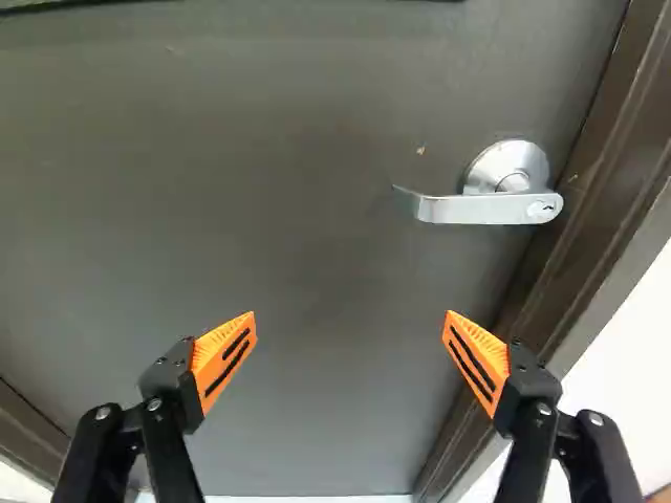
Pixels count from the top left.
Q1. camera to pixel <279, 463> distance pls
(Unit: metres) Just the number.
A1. 0.670

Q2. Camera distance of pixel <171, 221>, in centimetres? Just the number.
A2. 29.4

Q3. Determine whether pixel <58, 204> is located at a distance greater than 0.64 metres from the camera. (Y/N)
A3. N

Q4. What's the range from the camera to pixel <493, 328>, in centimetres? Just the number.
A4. 39.3

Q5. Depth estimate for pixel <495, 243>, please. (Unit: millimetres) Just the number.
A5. 317

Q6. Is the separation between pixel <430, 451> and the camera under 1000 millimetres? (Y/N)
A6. Y

